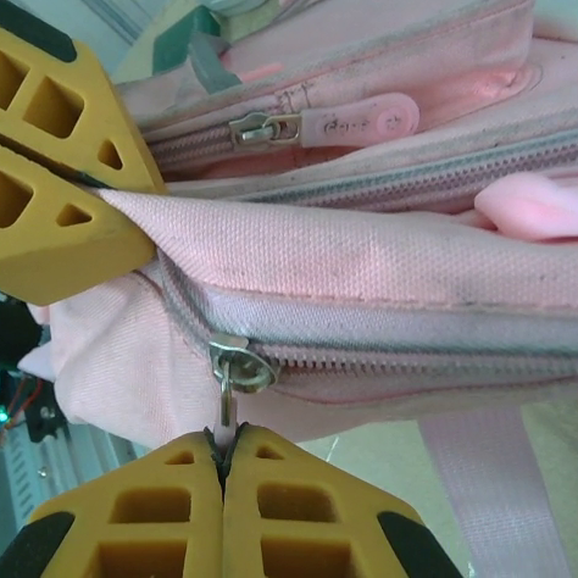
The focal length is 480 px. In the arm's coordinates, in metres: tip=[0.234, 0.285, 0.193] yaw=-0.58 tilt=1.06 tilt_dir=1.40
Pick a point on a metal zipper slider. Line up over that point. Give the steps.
Metal zipper slider: pixel (243, 365)
Going straight down, the gripper lands at: (454, 494)
Error right in the image ~ 0.008 m (as if seen from straight overhead; perspective puts the point's pixel left of the landing spot)
Error up in the image ~ 0.015 m
Image right, in the arm's axes = (cos(yaw), sin(yaw)) = (cos(-0.58), sin(-0.58)) = (0.836, -0.548)
Image up, in the arm's axes = (-sin(yaw), cos(yaw)) = (0.548, 0.836)
Move = error right * image right + error up * image up = 0.008 * (0.836, -0.548) + 0.015 * (0.548, 0.836) = (0.015, 0.008) m
Goal = tip + move = (0.234, 0.285) + (0.015, 0.008) = (0.249, 0.293) m
Distance to move = sqrt(0.015**2 + 0.008**2) = 0.017 m
Lined up before the move (within 0.02 m)? 0.017 < 0.02, so yes
